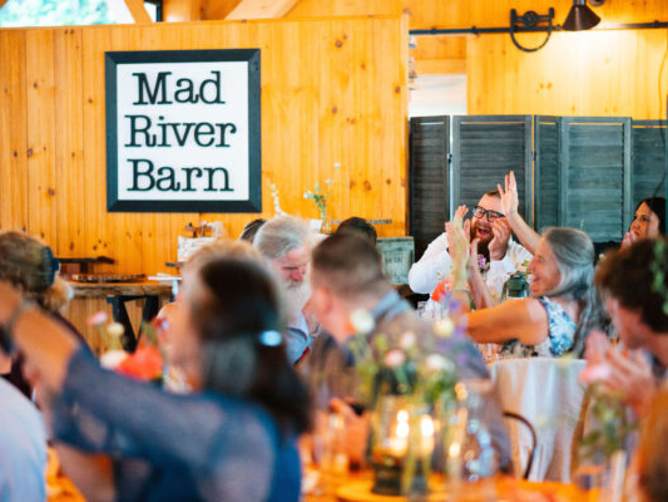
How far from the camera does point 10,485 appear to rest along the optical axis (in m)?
1.84

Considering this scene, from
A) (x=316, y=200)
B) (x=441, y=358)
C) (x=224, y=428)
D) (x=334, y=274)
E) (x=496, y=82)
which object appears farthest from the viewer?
(x=496, y=82)

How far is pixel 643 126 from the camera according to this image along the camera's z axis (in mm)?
7936

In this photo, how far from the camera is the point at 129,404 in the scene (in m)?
1.35

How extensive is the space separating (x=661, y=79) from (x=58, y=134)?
5.65 m

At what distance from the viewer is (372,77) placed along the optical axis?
697 cm

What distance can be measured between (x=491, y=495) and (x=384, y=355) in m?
0.39

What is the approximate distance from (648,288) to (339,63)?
5.01 metres

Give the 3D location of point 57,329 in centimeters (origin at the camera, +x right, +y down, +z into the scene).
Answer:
(-44, 12, 145)

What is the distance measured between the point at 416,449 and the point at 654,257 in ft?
3.00

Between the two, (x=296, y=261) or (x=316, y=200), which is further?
(x=316, y=200)

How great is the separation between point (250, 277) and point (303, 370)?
129 centimetres

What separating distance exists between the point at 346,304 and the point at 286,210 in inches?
187

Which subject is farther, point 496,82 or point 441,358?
point 496,82

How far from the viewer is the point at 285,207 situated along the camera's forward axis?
7.09 metres

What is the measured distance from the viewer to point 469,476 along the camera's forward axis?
1.87 metres

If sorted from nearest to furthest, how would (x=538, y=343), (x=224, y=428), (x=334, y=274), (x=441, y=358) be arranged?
(x=224, y=428) → (x=441, y=358) → (x=334, y=274) → (x=538, y=343)

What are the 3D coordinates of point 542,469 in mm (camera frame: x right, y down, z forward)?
(643, 676, 2792)

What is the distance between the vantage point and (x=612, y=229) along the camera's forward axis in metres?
7.70

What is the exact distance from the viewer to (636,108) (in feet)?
29.0

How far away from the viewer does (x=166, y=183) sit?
23.6ft

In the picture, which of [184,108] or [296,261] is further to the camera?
[184,108]

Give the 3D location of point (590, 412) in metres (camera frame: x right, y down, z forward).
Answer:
(0.74, 0.46, 2.60)
